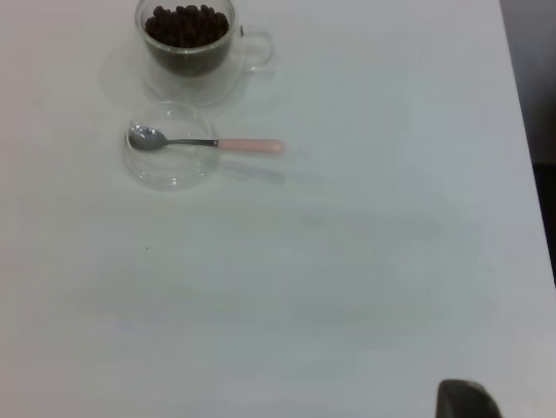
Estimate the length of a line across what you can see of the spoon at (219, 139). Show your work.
True size ~ 13.5 cm
Edge pixels: (128, 138), (280, 141)
Size in pixels = sqrt((280 - 128)**2 + (141 - 138)**2) = 152 px
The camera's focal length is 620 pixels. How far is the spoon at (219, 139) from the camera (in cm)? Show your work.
Depth = focal length * true size / size in pixels = 620 * 13.5 / 152 = 55.1 cm
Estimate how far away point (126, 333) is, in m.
0.475
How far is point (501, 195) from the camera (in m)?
0.552
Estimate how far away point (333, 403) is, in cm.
45.9
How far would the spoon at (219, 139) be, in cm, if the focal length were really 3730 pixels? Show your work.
Depth = focal length * true size / size in pixels = 3730 * 13.5 / 152 = 331.3 cm
